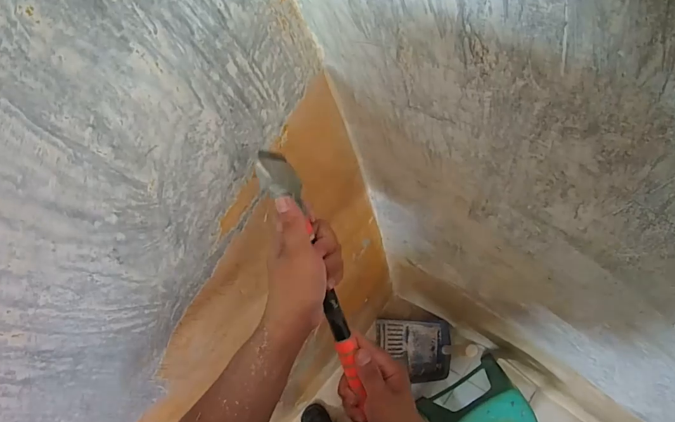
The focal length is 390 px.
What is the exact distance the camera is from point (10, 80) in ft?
0.467

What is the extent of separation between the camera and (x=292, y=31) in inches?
12.57

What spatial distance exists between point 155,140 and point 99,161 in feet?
0.152

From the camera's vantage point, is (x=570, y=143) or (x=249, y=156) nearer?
(x=570, y=143)

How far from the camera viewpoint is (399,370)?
40.5cm

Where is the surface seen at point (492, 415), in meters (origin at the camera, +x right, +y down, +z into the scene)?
(0.422, 0.505, 0.846)

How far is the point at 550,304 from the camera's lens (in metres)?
0.559

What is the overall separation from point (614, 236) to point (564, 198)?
6.2cm

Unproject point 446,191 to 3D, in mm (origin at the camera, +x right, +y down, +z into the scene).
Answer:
(139, -24, 479)

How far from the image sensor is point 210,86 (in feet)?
0.905

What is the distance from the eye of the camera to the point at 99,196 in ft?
0.771

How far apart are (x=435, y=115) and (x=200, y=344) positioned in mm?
393

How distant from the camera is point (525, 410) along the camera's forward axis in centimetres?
84.9

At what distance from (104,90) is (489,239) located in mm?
483

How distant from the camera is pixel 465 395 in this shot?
128.5 centimetres

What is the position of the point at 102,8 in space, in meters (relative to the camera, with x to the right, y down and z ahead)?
(-0.127, -0.120, 0.171)

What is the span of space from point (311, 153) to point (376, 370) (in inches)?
10.06

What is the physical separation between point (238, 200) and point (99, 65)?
8.28 inches

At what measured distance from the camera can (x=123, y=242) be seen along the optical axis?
275mm
